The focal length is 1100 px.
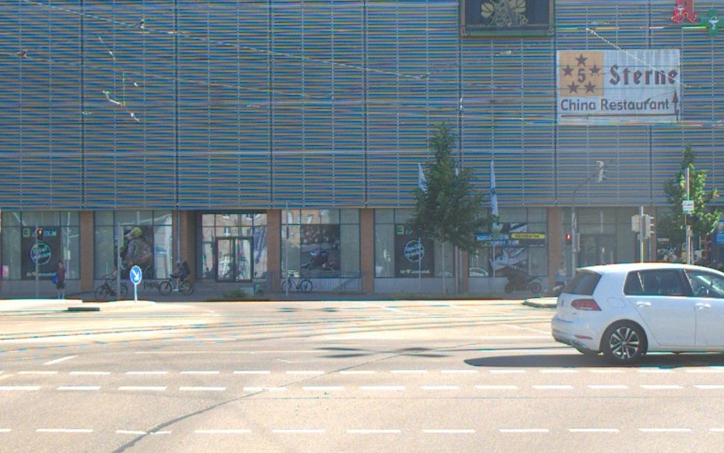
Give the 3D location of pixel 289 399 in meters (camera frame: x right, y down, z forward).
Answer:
(-0.79, 1.79, 11.98)

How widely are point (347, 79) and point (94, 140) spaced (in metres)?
14.8

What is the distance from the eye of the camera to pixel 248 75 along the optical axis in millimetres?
63493

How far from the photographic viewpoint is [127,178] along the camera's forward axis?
64.0 metres

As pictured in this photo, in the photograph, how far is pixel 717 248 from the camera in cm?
6178

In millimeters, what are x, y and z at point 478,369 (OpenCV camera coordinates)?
(1597, 1859, 15013)

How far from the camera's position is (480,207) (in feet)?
174

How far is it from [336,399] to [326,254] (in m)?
51.4

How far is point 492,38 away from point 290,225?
50.1 ft

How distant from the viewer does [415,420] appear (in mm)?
10608

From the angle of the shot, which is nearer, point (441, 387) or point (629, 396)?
point (629, 396)

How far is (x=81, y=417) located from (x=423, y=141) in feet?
173

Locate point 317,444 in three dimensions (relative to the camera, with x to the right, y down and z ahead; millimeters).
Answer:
(-370, 1727, 9193)

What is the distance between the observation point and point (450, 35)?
2468 inches

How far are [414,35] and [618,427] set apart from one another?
62.9m

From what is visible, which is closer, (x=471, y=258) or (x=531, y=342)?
(x=531, y=342)

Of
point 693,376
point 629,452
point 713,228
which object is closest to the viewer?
point 629,452

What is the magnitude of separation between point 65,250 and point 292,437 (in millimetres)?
57365

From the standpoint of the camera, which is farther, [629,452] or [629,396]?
[629,396]

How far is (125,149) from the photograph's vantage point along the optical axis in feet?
210

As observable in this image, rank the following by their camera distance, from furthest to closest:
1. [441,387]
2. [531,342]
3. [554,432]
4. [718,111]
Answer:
1. [718,111]
2. [531,342]
3. [441,387]
4. [554,432]

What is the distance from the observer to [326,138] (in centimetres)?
6311

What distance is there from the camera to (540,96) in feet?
205
